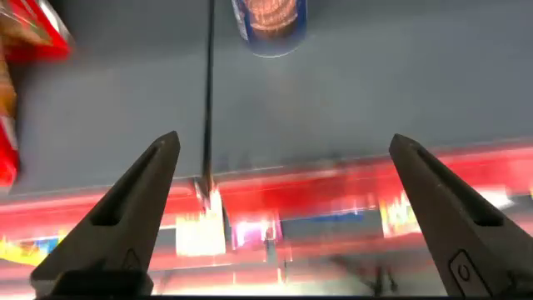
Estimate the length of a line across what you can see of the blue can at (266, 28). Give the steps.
Actual size ≈ 5.7 cm
Opposite edges: (239, 28), (306, 28)
Apparent size = 306 − 239 = 67 px
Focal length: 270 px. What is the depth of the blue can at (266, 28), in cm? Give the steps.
Depth = focal length × actual size ÷ apparent size = 270 × 5.7 ÷ 67 = 23.0 cm
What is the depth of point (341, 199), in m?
0.201
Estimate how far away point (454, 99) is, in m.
0.196
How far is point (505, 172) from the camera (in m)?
0.185
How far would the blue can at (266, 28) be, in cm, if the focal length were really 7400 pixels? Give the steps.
Depth = focal length × actual size ÷ apparent size = 7400 × 5.7 ÷ 67 = 629.6 cm
